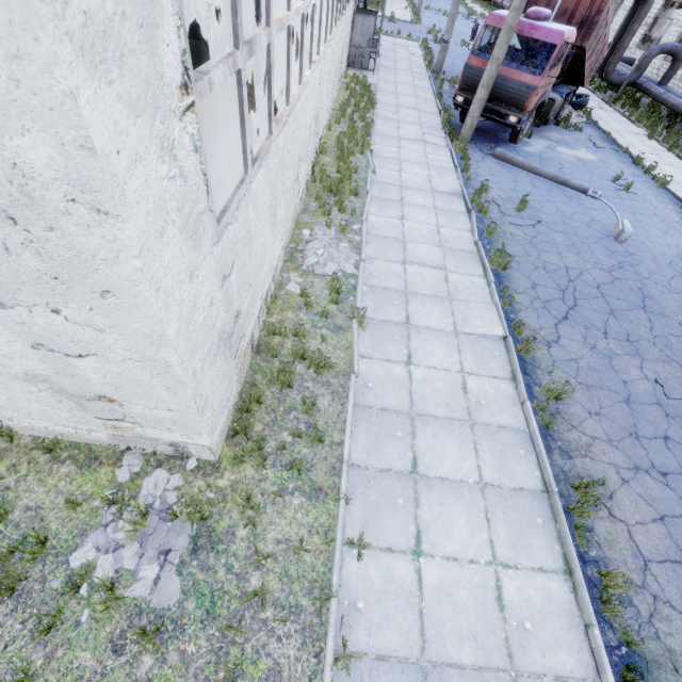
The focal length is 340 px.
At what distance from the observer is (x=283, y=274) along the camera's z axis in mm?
7340

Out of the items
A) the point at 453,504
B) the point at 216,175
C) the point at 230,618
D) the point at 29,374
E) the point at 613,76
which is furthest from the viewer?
the point at 613,76

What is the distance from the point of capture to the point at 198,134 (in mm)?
2623

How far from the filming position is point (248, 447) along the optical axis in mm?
4891

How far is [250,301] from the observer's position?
518 cm

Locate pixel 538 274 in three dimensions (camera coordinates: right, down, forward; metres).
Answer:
(5.02, -1.69, 8.66)

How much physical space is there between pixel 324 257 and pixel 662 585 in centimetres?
752

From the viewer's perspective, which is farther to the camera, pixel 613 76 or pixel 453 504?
pixel 613 76

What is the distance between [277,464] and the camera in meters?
4.79

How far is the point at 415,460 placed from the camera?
5.10 metres

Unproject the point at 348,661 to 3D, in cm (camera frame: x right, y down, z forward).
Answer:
(8, 322, 342)

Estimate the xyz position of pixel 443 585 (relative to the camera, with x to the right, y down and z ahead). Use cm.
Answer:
(125, 298, 415)

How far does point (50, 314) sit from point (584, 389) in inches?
311

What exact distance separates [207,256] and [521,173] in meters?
13.6

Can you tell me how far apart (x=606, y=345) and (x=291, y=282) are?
271 inches

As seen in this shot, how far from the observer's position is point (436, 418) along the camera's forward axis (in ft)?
18.4

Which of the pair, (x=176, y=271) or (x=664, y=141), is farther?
(x=664, y=141)

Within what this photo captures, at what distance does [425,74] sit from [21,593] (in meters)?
26.7

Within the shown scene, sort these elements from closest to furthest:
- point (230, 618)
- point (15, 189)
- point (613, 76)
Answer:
point (15, 189)
point (230, 618)
point (613, 76)

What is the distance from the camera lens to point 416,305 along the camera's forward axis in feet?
23.9

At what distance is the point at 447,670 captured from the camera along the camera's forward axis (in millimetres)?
3662

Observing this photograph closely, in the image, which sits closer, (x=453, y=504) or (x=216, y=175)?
(x=453, y=504)

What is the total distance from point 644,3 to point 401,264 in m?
26.3
